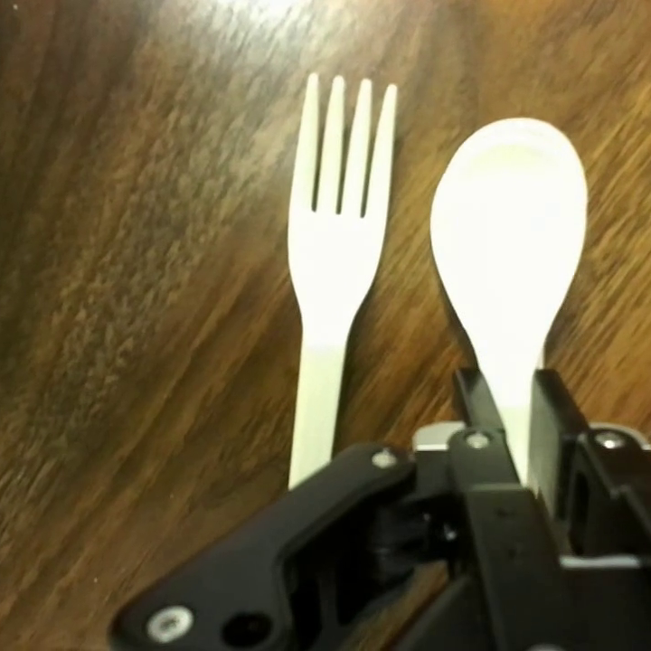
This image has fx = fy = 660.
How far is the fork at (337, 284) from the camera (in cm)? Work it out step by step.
Actual size ~ 2.0 cm
Edges: (291, 279), (368, 288)
Size in the image = sqrt((368 - 291)**2 + (288 - 279)**2) = 78 px
Depth = focal length * actual size / size in the image = 660 * 2.0 / 78 = 16.9 cm
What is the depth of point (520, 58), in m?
0.171
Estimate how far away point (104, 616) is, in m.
0.184
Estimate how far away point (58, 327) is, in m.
0.172
